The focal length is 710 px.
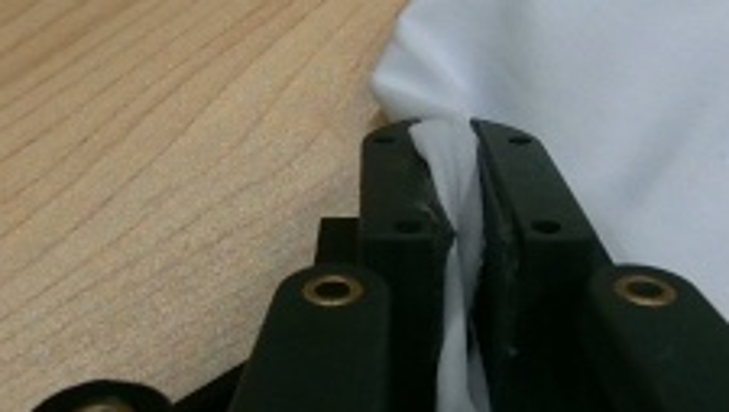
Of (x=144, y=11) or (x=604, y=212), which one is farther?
(x=144, y=11)

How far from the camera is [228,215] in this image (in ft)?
0.374

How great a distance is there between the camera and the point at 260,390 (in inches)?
2.42

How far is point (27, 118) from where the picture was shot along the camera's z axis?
0.121 metres

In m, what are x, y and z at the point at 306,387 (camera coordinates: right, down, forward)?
(-0.005, 0.016, 0.061)

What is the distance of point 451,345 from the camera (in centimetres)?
8.4

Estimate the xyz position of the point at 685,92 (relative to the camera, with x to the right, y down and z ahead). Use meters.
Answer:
(0.053, -0.019, 0.114)

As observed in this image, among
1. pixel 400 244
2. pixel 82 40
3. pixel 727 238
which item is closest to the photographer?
pixel 400 244

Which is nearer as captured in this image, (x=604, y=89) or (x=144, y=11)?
(x=604, y=89)

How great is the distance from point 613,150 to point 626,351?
49 millimetres

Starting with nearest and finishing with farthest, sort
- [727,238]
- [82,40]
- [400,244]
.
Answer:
[400,244]
[727,238]
[82,40]

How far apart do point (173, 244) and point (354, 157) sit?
0.107 ft

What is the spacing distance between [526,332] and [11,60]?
0.103 meters

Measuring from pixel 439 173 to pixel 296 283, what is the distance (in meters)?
0.028

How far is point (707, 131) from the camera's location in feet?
0.362

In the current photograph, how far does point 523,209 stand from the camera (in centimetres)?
8.1

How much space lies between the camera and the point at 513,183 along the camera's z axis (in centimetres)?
8.5

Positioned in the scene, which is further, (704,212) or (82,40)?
(82,40)

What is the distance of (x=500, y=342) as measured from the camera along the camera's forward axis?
0.080 meters

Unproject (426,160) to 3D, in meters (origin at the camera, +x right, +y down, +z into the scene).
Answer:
(0.008, -0.006, 0.094)

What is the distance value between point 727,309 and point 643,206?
0.060 ft

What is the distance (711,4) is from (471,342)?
8.2 centimetres

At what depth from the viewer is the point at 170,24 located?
0.132 meters
